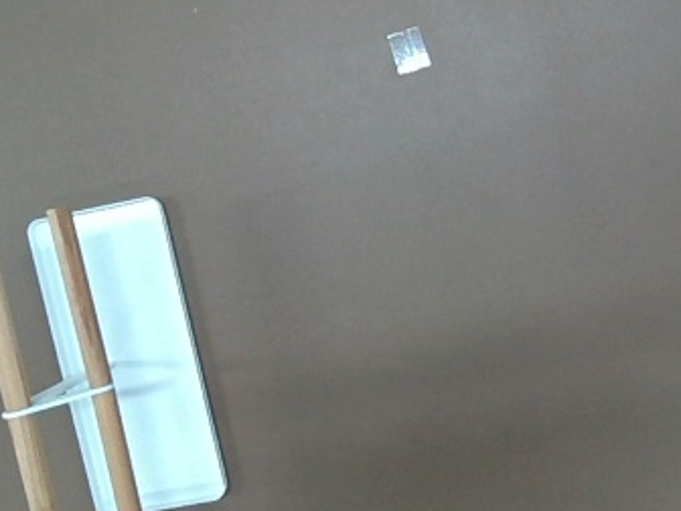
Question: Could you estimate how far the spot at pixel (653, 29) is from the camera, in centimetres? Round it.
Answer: 55

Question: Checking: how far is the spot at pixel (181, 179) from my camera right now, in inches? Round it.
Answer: 24

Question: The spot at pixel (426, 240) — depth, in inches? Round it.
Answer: 23

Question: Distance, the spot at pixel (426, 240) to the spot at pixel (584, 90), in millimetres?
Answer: 160

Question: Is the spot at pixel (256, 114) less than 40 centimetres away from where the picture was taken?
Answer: no

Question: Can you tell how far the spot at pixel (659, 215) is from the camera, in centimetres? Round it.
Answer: 56

